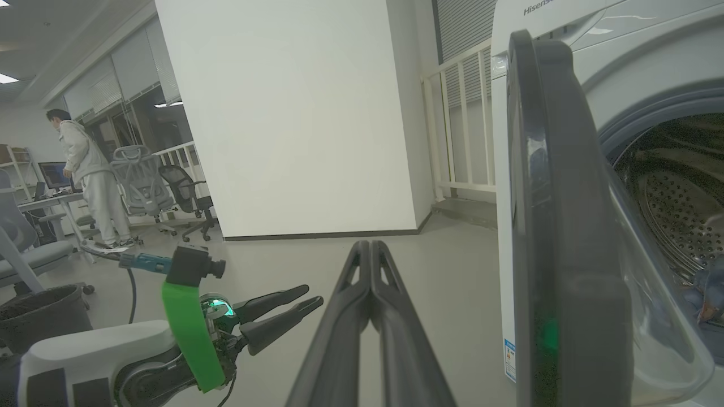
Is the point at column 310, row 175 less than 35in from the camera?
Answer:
no
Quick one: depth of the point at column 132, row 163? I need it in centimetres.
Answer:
approximately 271.5cm
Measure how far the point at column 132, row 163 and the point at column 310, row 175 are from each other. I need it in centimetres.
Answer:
approximately 212.7cm
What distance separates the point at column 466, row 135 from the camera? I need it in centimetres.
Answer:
approximately 160.8cm
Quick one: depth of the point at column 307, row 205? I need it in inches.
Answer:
approximately 77.3in
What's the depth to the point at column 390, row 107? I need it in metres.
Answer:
approximately 1.574m
